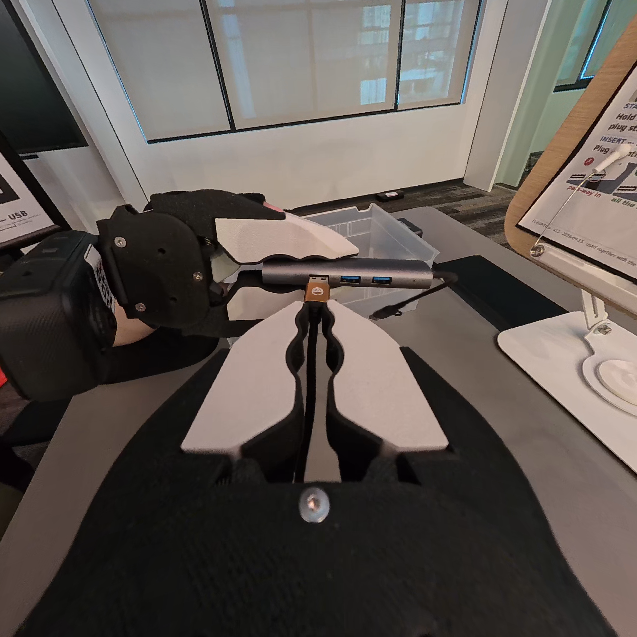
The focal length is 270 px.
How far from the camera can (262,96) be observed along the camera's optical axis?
2.25m

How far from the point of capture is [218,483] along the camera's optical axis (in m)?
0.06

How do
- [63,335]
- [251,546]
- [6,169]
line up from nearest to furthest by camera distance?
1. [251,546]
2. [63,335]
3. [6,169]

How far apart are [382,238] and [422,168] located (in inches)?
119.78

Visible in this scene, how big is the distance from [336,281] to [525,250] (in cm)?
24.3

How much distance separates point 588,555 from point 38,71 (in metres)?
1.62

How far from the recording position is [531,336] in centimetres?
35.7

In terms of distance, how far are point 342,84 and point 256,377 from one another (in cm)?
308.1

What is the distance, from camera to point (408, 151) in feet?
9.12

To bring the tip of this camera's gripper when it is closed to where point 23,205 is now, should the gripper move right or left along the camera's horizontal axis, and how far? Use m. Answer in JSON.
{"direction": "left", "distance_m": 0.688}

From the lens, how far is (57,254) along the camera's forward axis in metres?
0.12

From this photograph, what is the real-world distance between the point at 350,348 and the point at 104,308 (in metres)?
0.11

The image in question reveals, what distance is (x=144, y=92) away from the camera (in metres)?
2.04

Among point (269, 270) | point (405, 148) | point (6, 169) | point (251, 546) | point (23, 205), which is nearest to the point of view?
point (251, 546)

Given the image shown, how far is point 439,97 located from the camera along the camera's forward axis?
2.60 metres

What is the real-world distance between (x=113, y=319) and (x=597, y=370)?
0.46 m

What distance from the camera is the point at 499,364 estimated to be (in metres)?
0.33

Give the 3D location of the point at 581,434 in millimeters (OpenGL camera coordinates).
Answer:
(260, -115, -264)

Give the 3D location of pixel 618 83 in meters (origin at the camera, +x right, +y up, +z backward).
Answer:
(0.253, 0.198, -0.226)

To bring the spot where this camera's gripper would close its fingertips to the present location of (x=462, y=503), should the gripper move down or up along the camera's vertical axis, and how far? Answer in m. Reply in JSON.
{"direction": "down", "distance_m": 0.044}

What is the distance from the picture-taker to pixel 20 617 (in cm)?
20.0

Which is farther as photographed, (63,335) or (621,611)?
(621,611)

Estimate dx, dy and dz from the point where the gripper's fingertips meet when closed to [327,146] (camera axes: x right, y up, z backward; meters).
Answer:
(0.085, 1.631, -2.405)

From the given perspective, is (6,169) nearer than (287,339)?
No

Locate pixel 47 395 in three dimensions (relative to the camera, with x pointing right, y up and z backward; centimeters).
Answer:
(-9.6, -2.7, -9.4)

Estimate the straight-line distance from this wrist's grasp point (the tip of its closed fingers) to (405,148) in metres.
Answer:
3.26

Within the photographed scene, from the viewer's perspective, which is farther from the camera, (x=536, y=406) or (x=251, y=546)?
(x=536, y=406)
